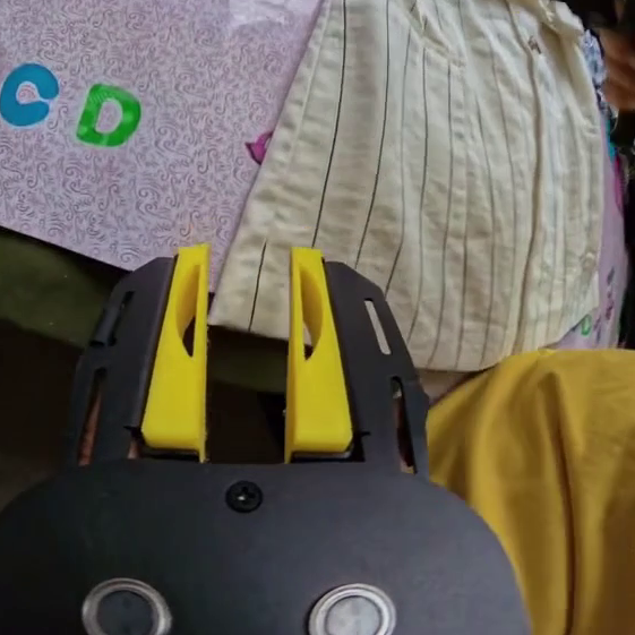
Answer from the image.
Question: Pick the nearer of the surface at (x=239, y=192) and the surface at (x=498, y=293).
Answer: the surface at (x=239, y=192)

Question: Pick the nearer of the surface at (x=27, y=264) and the surface at (x=309, y=374).
Answer: the surface at (x=309, y=374)

Question: Pick the nearer of the surface at (x=103, y=54) and the surface at (x=465, y=207).
Answer: the surface at (x=103, y=54)

Question: what's the real distance the surface at (x=27, y=264) to the surface at (x=498, y=293)
In inches, please. A rough figure will do. Spell it out.
Answer: fourteen inches

Question: Checking: how far is the surface at (x=359, y=375) from my camera right now, in inches? A rough figure will do. Spell it out.
Answer: three inches

Question: Quick check: how far is the surface at (x=103, y=54) from the surface at (x=239, y=192), in inches? A rough figure will do. Spell it out.
Answer: five inches

